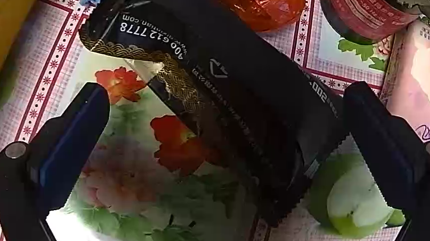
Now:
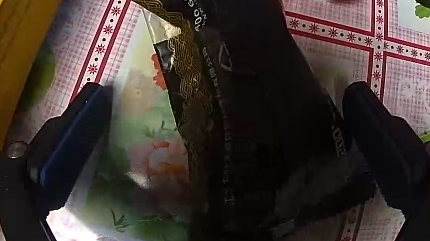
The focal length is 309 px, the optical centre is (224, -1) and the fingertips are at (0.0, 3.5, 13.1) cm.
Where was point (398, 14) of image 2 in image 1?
[320, 47]
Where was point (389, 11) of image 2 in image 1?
[310, 44]
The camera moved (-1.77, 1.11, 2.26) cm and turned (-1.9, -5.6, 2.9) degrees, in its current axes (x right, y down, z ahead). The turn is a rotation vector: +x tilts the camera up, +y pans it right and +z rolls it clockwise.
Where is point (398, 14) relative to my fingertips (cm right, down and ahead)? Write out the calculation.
Match in image 1: (320, 47)
Lens distortion: too large to triangulate
Estimated depth: about 14.2 cm
Right of the camera: about 9.1 cm
Down from the camera: about 0.8 cm
Offset = (right, down, depth) - fingertips = (9.1, 0.8, 14.2) - (0.0, 3.5, 13.1) = (9.1, -2.7, 1.1) cm
Is that point where the fingertips would close? no
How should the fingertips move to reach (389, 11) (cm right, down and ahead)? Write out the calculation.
Match in image 1: (310, 44)
Lens distortion: too large to triangulate
Estimated depth: about 14.3 cm
Right of the camera: about 8.5 cm
Down from the camera: about 0.6 cm
Offset = (right, down, depth) - fingertips = (8.5, 0.6, 14.3) - (0.0, 3.5, 13.1) = (8.5, -2.9, 1.2) cm
Is that point where the fingertips would close? no
